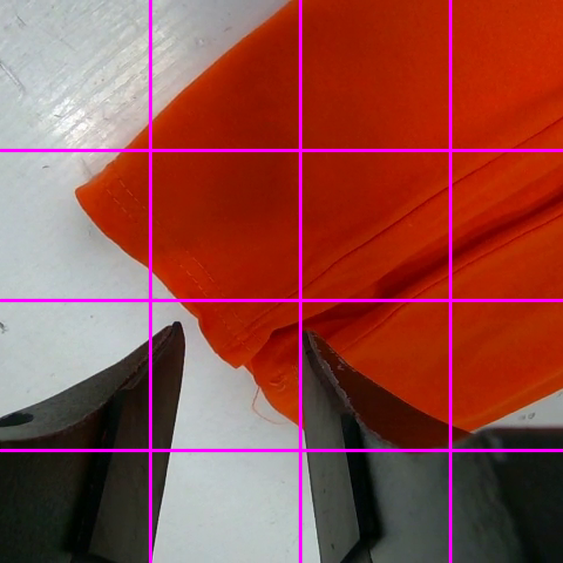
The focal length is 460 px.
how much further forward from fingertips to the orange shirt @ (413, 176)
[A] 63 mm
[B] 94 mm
A
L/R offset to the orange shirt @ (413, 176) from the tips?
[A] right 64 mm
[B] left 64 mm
A
